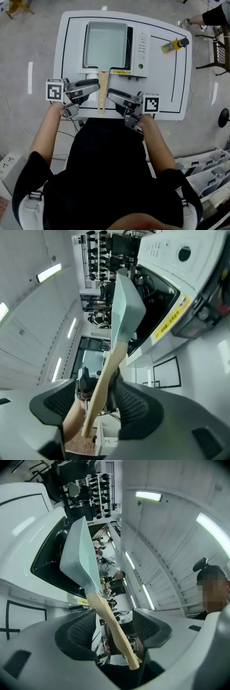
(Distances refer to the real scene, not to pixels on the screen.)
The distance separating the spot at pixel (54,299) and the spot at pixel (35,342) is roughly 5.6 feet.
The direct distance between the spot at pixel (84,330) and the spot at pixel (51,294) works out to 9.8 feet.
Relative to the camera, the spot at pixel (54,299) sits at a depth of 6.6 feet.
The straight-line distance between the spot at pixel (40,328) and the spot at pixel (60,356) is 5.7 feet.
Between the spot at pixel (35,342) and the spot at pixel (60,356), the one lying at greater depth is the spot at pixel (60,356).
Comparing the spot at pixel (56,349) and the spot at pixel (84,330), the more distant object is the spot at pixel (84,330).
